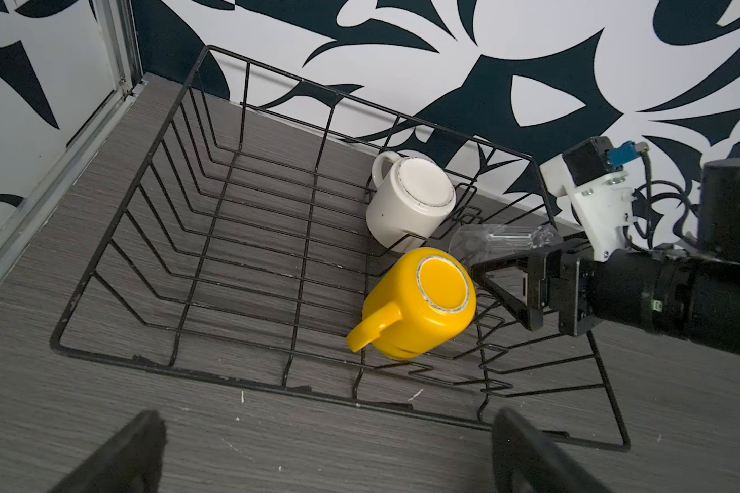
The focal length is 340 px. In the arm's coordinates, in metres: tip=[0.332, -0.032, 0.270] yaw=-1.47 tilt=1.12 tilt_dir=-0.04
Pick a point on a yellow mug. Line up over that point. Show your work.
Yellow mug: pixel (425, 304)
Where the gripper would land: (240, 478)
Gap right in the image ≈ 0.126 m
Gap up in the image ≈ 0.111 m
Image right, in the arm's axes = (cos(yaw), sin(yaw)) = (cos(-1.47), sin(-1.47)) = (0.101, -0.995)
Image up, in the arm's axes = (-sin(yaw), cos(yaw)) = (0.995, 0.101)
Move = gap right × image right + gap up × image up = 0.126 × (0.101, -0.995) + 0.111 × (0.995, 0.101) = (0.123, -0.114) m
Target = tip + move = (0.332, -0.032) + (0.123, -0.114) = (0.455, -0.146) m
Distance to move = √(0.123² + (-0.114)²) = 0.168 m
Lined up before the move (within 0.02 m)? 0.168 ≥ 0.02, so no
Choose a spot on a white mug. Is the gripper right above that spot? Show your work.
White mug: pixel (409, 209)
Where the gripper would land: (240, 478)
Gap right in the image ≈ 0.140 m
Gap up in the image ≈ 0.226 m
Image right, in the arm's axes = (cos(yaw), sin(yaw)) = (cos(-1.47), sin(-1.47)) = (0.101, -0.995)
Image up, in the arm's axes = (-sin(yaw), cos(yaw)) = (0.995, 0.101)
Move = gap right × image right + gap up × image up = 0.140 × (0.101, -0.995) + 0.226 × (0.995, 0.101) = (0.239, -0.116) m
Target = tip + move = (0.332, -0.032) + (0.239, -0.116) = (0.571, -0.148) m
Distance to move = √(0.239² + (-0.116)²) = 0.266 m
Lined up (within 0.02 m)? 0.266 ≥ 0.02, so no
